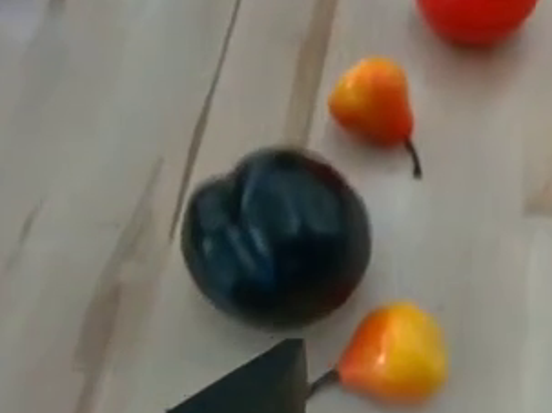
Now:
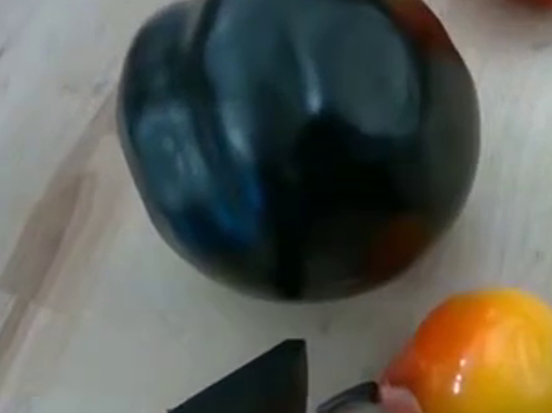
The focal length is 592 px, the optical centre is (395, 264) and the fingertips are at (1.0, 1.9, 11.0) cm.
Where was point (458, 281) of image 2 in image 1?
[371, 303]
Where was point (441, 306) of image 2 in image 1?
[366, 317]
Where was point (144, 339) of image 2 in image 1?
[187, 376]
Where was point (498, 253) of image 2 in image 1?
[388, 287]
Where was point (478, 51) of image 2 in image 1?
[357, 176]
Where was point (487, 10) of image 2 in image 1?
[357, 152]
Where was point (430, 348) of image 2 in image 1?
[364, 339]
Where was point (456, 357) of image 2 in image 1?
[379, 340]
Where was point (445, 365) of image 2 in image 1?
[374, 346]
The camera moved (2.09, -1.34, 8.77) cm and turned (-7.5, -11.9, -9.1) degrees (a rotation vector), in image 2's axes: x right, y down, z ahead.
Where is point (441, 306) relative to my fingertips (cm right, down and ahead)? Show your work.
In image 1: (366, 317)
Lens distortion: small
Corrected for the turn = (366, 317) rotated by (7.5, 11.9, 9.1) degrees = (487, 244)
Disparity in y = 244 - 306 = -62 px
Pixels from centre = 244 - 264 = -20 px
Depth = (focal length * move down - pixels from centre * move ahead) / disparity = (592 * (-1.34) - (-20) * 8.77) / (-62) = (-793.28 - (-175.4)) / (-62) = -617.88 / (-62) = 10.0 cm
Right of the camera = (x - centre x) * depth / focal length = (441 - 395) * 10.0 / 592 = 0.8 cm
Down from the camera = (y - centre y) * depth / focal length = (306 - 264) * 10.0 / 592 = 0.7 cm
From the fingertips = (right, down, depth) - fingertips = (0.8, 0.7, 10.0) - (1.0, 1.9, 11.0) = (-0.2, -1.2, -1.0) cm
Would closing now pinch that exact spot? maybe
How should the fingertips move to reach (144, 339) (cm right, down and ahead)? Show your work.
In image 1: (187, 376)
Lens distortion: small
Corrected for the turn = (187, 376) rotated by (7.5, 11.9, 9.1) degrees = (311, 271)
Disparity in x = 311 - 144 = 167 px
Pixels from centre = 311 - 395 = -84 px
Depth = (focal length * move right - pixels from centre * move ahead) / disparity = (592 * 2.09 - (-84) * 8.77) / 167 = (1237.28 - (-736.68)) / 167 = 1973.96 / 167 = 11.8 cm
Right of the camera = (x - centre x) * depth / focal length = (144 - 395) * 11.8 / 592 = -5.0 cm
Down from the camera = (y - centre y) * depth / focal length = (339 - 264) * 11.8 / 592 = 1.5 cm
From the fingertips = (right, down, depth) - fingertips = (-5.0, 1.5, 11.8) - (1.0, 1.9, 11.0) = (-6.0, -0.4, 0.8) cm
Would closing now pinch that exact spot? no
